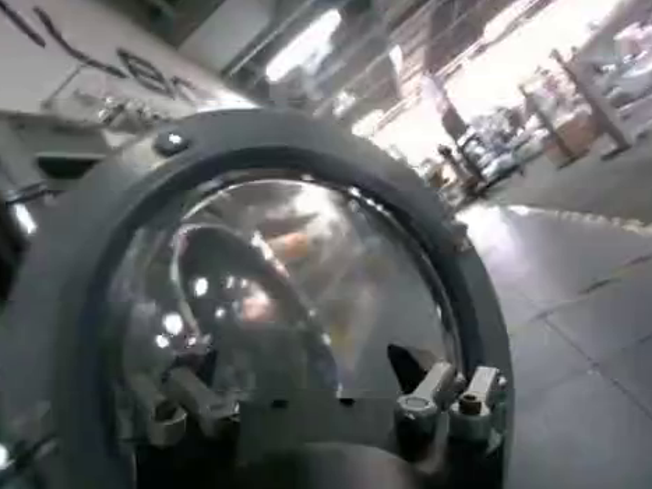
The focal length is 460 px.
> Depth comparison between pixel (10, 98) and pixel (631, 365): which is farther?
pixel (10, 98)
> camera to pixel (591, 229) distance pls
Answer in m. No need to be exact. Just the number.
2.4
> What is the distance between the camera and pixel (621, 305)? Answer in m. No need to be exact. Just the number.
1.5
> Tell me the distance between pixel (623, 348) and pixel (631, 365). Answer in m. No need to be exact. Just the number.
0.1
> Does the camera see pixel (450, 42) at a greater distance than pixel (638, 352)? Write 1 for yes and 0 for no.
1
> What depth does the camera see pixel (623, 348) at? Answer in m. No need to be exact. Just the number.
1.2
